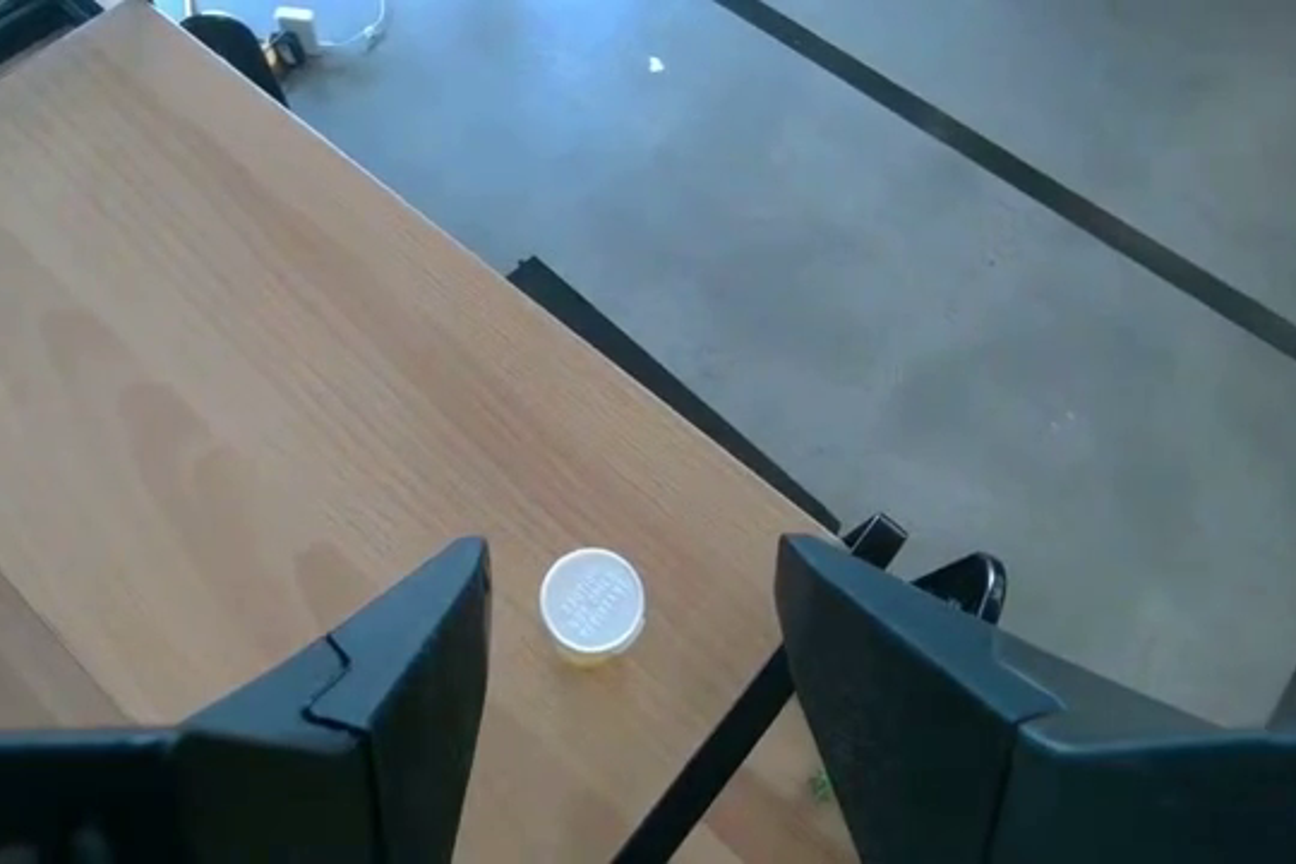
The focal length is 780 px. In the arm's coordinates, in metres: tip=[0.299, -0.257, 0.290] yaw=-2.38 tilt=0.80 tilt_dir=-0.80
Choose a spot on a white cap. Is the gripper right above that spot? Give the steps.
White cap: pixel (591, 586)
Spot straight below the gripper: (606, 697)
Offset right in the image ≈ -0.006 m
Offset up in the image ≈ 0.020 m
Image right, in the arm's axes = (cos(yaw), sin(yaw)) = (cos(-2.38), sin(-2.38)) = (-0.724, -0.690)
Image up, in the arm's axes = (-sin(yaw), cos(yaw)) = (0.690, -0.724)
Move = offset right · image right + offset up · image up = -0.006 · (-0.724, -0.690) + 0.020 · (0.690, -0.724) = (0.018, -0.010) m
Target = tip + move = (0.299, -0.257) + (0.018, -0.010) = (0.317, -0.267) m
Length of the move = √(0.018² + (-0.010)²) = 0.021 m
Lined up (within 0.02 m)? 0.021 ≥ 0.02, so no
